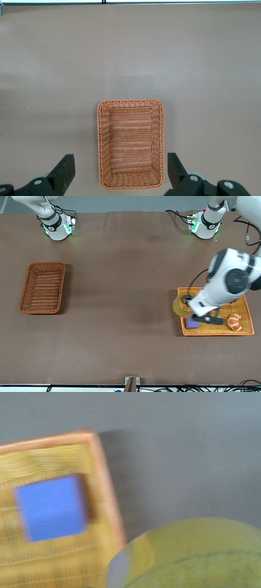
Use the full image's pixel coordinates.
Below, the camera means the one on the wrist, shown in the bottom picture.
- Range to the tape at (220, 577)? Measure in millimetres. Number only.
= 96
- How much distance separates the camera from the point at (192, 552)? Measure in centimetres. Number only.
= 10.0
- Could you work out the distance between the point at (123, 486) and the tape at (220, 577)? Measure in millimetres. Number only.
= 295
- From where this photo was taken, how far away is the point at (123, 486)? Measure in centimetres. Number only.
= 38.7
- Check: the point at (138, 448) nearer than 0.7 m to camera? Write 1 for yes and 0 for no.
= 1
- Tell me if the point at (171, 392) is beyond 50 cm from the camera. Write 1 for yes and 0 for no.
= 0
